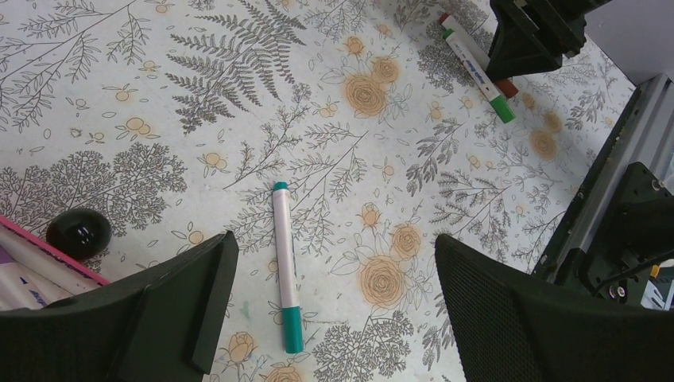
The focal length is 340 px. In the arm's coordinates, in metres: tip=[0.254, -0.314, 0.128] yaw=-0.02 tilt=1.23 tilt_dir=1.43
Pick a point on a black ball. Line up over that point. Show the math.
Black ball: at (79, 231)
Where the gripper would land: (286, 268)
Gap right in the picture ≈ -0.123 m
Gap up in the picture ≈ 0.012 m
Picture right, in the arm's axes = (cos(yaw), sin(yaw)) = (cos(-0.02), sin(-0.02)) = (1.000, -0.020)
Picture up, in the arm's axes = (-sin(yaw), cos(yaw)) = (0.020, 1.000)
Move = gap right × picture right + gap up × picture up = -0.123 × (1.000, -0.020) + 0.012 × (0.020, 1.000) = (-0.123, 0.014) m
Goal = tip + move = (0.254, -0.314) + (-0.123, 0.014) = (0.131, -0.300) m
Length of the move = √((-0.123)² + 0.014²) = 0.124 m
Lined up to begin with (within 0.02 m)? 0.124 ≥ 0.02, so no
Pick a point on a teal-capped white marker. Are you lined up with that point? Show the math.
Teal-capped white marker: at (283, 263)
Where the gripper would land: (286, 268)
Gap right in the picture ≈ -0.002 m
Gap up in the picture ≈ 0.003 m
Picture right, in the arm's axes = (cos(yaw), sin(yaw)) = (cos(-0.02), sin(-0.02)) = (1.000, -0.020)
Picture up, in the arm's axes = (-sin(yaw), cos(yaw)) = (0.020, 1.000)
Move = gap right × picture right + gap up × picture up = -0.002 × (1.000, -0.020) + 0.003 × (0.020, 1.000) = (-0.002, 0.003) m
Goal = tip + move = (0.254, -0.314) + (-0.002, 0.003) = (0.252, -0.311) m
Length of the move = √((-0.002)² + 0.003²) = 0.004 m
Lined up (within 0.02 m)? 0.004 < 0.02, so yes
